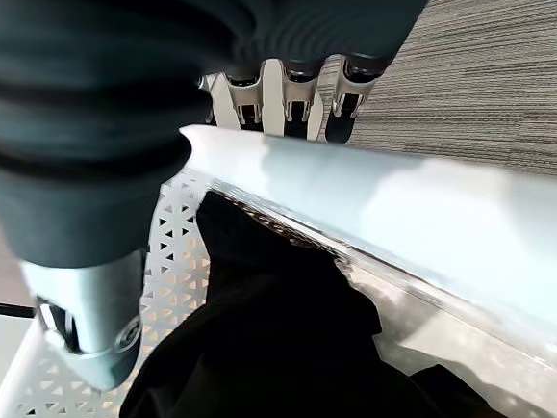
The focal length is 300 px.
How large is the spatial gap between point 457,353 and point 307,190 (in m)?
0.076

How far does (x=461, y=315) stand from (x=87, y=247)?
10.2 centimetres

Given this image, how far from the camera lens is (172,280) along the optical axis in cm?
22.3

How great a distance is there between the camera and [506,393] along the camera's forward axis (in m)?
0.097

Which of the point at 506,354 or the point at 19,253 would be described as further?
the point at 506,354

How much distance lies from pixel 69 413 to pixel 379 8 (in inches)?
10.29

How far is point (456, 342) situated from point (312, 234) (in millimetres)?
61

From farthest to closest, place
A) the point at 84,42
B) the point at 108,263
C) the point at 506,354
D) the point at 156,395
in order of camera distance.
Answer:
the point at 156,395, the point at 506,354, the point at 108,263, the point at 84,42

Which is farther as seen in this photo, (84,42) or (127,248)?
(127,248)

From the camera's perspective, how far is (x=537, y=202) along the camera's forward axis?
0.182 ft

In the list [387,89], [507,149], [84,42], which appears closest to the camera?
[84,42]

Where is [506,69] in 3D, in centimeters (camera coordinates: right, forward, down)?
(41.2, 57.1, -25.1)

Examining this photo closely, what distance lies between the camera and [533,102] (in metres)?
0.526

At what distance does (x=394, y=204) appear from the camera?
0.245ft

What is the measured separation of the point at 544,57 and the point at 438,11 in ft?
0.883

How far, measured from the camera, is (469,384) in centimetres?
9.9

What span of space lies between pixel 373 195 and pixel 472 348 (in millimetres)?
66

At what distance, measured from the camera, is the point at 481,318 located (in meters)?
0.080

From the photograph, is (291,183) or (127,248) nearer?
(127,248)

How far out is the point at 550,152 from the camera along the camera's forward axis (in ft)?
1.593

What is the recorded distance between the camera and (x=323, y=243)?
0.375ft

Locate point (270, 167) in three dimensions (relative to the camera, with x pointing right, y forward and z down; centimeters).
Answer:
(-0.3, 10.9, -1.5)

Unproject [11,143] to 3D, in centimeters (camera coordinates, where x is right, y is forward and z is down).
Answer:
(-4.3, 4.7, -1.1)
